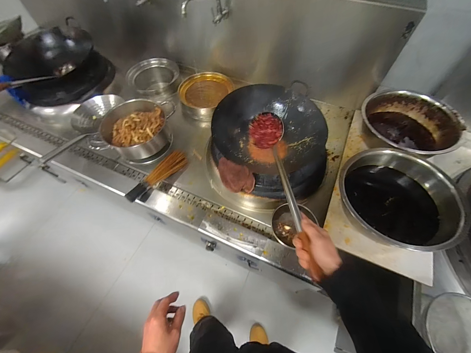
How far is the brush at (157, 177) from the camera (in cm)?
90.8
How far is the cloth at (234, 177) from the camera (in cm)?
74.9
